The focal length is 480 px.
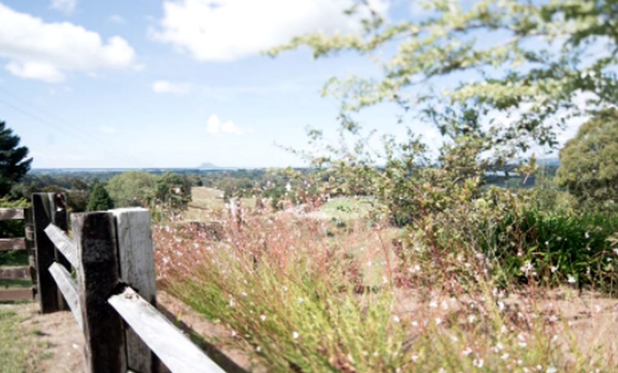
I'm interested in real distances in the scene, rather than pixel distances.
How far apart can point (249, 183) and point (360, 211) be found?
116 inches

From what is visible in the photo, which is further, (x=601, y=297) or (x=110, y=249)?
(x=601, y=297)

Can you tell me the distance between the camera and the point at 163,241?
24.8 feet

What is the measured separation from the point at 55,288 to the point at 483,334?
18.5 feet

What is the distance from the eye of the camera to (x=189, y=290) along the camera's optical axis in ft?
19.5

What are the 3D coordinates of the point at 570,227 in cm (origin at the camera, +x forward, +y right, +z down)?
(664, 371, 59)

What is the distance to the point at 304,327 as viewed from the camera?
3621mm

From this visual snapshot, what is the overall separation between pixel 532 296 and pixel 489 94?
2.05m

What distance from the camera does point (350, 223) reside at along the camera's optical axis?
22.3 ft

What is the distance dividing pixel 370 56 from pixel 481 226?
454 cm

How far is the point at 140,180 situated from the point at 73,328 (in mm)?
24351

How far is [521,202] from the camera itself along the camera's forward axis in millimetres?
6036

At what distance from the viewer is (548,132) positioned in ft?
16.5

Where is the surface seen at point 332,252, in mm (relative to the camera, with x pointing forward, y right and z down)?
(5603, 275, 779)

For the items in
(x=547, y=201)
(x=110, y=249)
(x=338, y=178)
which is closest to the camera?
(x=110, y=249)

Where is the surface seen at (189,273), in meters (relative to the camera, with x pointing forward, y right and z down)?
(6.18, -1.54, 1.12)

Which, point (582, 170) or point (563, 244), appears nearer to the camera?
point (563, 244)

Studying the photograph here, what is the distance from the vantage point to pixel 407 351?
3.21m

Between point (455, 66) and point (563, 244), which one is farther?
point (563, 244)

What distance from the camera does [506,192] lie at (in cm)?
562

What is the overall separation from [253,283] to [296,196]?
9.11 ft

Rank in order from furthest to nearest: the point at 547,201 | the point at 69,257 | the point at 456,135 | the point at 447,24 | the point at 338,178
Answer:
the point at 547,201
the point at 338,178
the point at 456,135
the point at 69,257
the point at 447,24

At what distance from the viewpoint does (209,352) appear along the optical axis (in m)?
4.55
